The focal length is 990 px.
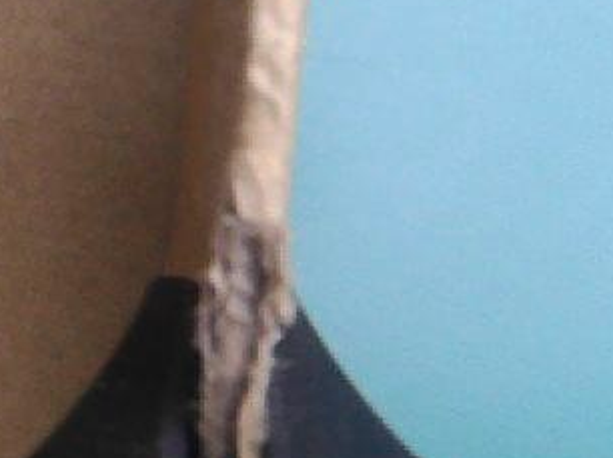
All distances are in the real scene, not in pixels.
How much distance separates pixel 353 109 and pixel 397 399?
0.082 metres

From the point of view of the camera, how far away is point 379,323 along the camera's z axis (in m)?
0.284

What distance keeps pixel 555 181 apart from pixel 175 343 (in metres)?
0.205

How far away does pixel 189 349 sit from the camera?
100 millimetres

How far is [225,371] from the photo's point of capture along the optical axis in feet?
0.301

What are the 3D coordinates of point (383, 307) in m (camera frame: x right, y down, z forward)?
(0.021, 0.021, 0.284)

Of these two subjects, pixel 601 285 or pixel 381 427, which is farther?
pixel 601 285

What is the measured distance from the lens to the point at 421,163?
27.8cm

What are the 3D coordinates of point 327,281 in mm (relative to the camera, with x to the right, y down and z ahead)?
(6, 14, 279)

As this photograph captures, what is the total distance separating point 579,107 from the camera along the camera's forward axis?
0.284 metres

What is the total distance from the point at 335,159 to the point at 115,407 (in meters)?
0.189

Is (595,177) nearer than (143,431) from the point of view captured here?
No

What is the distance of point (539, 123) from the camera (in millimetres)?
283

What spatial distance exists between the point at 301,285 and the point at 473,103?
0.069m

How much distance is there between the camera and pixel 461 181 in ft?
0.923

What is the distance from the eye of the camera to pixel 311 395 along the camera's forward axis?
0.094 m

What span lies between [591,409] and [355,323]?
0.239 ft

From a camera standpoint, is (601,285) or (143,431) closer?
(143,431)

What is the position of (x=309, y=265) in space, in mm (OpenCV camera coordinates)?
(1, 10, 277)

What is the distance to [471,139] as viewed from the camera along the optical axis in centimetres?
28.0

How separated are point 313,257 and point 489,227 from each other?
1.98 inches
